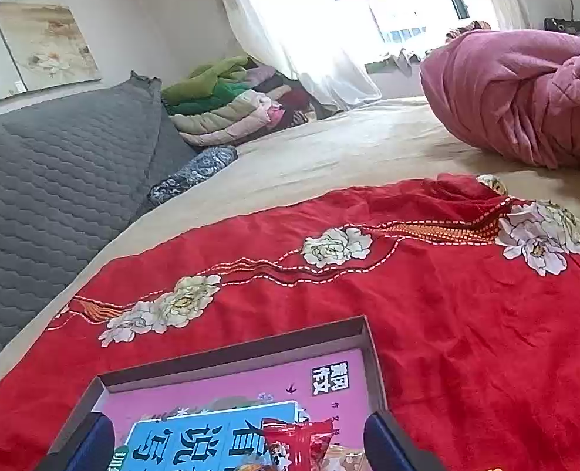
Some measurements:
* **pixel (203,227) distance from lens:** 0.70 m
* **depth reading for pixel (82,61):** 1.51 m
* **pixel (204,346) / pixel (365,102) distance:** 2.29 m
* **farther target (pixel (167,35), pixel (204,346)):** pixel (167,35)
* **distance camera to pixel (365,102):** 2.32 m
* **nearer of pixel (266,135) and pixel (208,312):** pixel (208,312)
